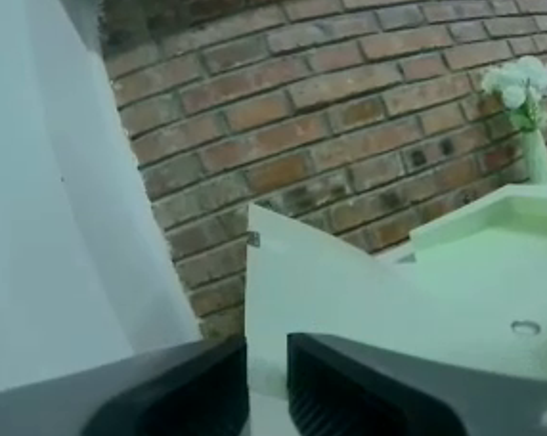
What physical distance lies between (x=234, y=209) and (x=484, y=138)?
1.838ft

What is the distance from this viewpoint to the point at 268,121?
489 mm

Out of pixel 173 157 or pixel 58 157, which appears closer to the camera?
pixel 58 157

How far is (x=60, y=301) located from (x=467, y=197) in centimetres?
70.8

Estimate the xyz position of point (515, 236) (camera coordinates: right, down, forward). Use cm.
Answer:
(38.2, 3.6, 38.6)

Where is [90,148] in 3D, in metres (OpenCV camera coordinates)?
(-0.257, -0.095, 0.356)

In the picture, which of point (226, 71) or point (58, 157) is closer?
point (58, 157)

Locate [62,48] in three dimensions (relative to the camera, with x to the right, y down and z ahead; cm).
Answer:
(-31.2, -24.5, 32.2)

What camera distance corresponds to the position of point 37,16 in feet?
0.877

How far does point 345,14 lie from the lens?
482 mm

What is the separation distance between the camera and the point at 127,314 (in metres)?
0.333

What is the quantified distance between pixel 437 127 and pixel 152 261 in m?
0.593

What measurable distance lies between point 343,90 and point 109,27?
46.2 cm

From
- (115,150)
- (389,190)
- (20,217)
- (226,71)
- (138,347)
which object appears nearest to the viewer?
(20,217)

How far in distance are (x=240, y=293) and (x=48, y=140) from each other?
1.271 ft

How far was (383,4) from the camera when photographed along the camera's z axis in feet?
1.601

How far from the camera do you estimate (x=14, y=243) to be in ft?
0.681

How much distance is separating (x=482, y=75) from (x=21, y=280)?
0.861 meters

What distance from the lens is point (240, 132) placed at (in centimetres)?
48.5

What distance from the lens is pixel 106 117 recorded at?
420 mm

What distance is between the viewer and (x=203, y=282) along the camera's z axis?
50.9 centimetres

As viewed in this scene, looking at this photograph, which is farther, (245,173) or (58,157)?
(245,173)

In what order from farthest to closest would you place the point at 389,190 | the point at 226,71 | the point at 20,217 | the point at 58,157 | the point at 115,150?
the point at 389,190
the point at 226,71
the point at 115,150
the point at 58,157
the point at 20,217
